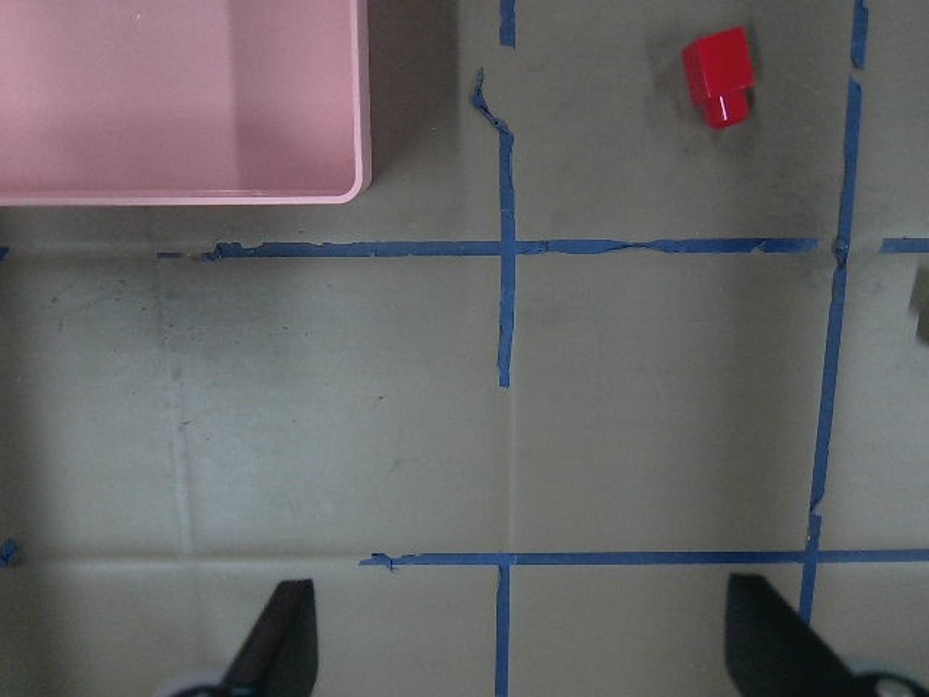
The distance from the camera to the red block is 17 in.
Lengthwise, the red block comes in at around 2 in.
